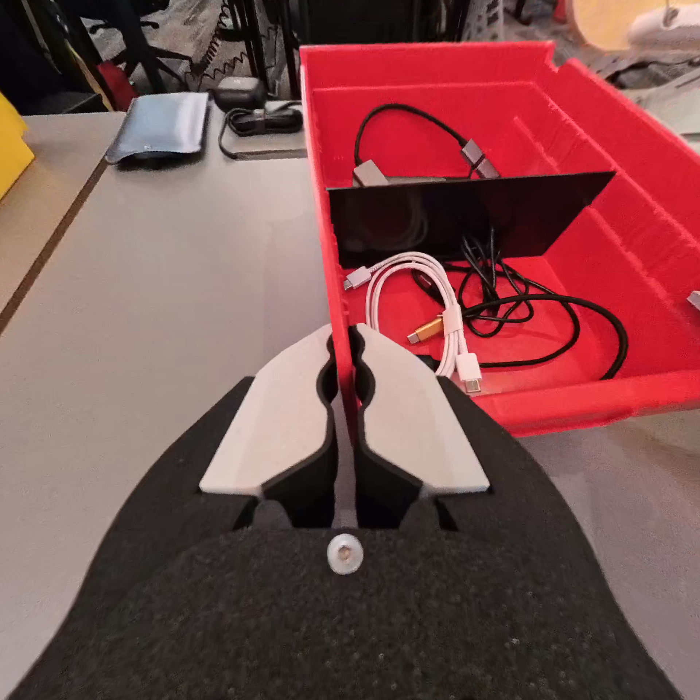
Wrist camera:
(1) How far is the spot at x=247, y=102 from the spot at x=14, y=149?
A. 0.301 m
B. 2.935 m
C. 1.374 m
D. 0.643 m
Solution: A
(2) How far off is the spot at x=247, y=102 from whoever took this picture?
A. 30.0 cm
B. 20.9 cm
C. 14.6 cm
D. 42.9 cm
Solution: D
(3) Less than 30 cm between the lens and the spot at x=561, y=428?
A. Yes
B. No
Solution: A
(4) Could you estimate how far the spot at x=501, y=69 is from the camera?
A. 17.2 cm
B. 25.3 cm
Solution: B
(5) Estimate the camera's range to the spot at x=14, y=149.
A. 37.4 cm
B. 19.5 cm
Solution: A
